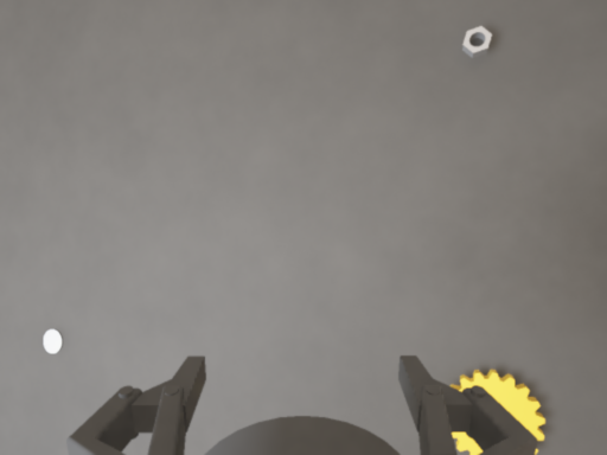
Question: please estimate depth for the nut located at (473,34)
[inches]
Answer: 11.1

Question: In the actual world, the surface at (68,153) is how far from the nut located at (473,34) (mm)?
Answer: 366

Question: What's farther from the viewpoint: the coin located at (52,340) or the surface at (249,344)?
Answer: coin located at (52,340)

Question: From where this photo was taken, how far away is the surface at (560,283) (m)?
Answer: 0.265

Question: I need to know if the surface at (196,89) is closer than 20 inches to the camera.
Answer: Yep

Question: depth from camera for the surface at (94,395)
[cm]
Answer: 37.6

